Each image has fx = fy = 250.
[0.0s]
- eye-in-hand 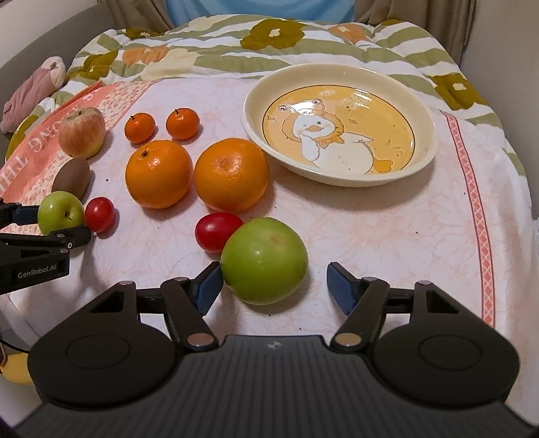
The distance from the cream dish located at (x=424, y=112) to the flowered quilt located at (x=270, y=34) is 0.804 metres.
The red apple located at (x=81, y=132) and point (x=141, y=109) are 0.105 metres apart.
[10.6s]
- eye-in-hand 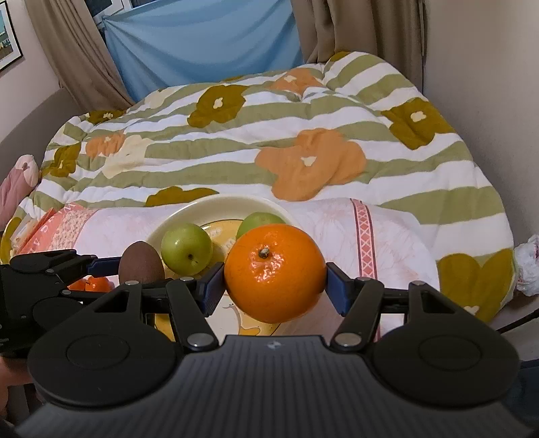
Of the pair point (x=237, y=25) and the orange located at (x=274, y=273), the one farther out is point (x=237, y=25).
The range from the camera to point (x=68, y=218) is 0.391 metres.
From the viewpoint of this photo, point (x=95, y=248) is 0.318 metres away.
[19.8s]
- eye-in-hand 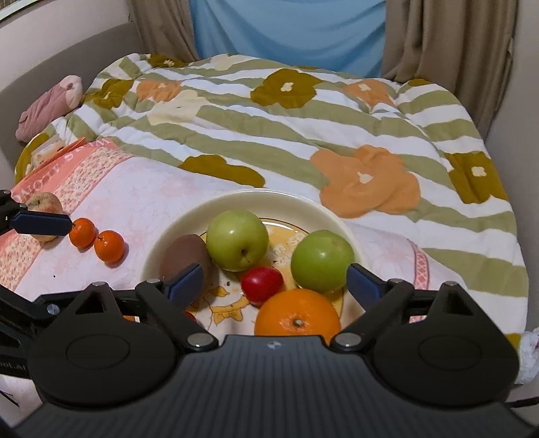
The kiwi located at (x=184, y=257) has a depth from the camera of 0.195 metres.
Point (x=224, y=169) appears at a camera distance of 0.604 metres.
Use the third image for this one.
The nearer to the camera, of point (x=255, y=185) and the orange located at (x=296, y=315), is the orange located at (x=296, y=315).
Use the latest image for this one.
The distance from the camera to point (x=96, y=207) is 0.295 metres.
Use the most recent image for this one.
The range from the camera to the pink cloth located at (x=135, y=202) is 0.296 metres.
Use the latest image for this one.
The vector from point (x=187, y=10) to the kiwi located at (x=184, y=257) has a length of 1.549 metres.
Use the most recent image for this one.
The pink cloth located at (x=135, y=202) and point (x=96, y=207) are 0.069 metres apart.
